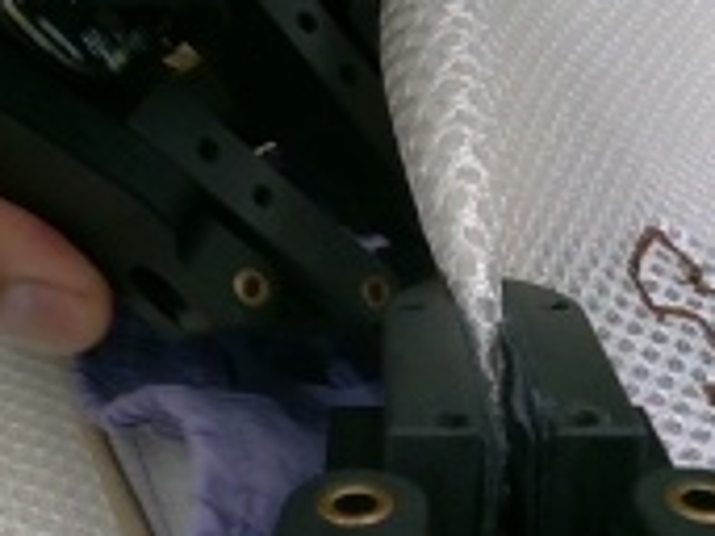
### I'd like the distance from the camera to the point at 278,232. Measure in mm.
136 mm.

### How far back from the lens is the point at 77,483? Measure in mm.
181 mm.

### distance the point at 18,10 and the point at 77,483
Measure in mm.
103 mm.

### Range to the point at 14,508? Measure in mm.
175 mm.

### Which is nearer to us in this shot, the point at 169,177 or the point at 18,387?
The point at 169,177.

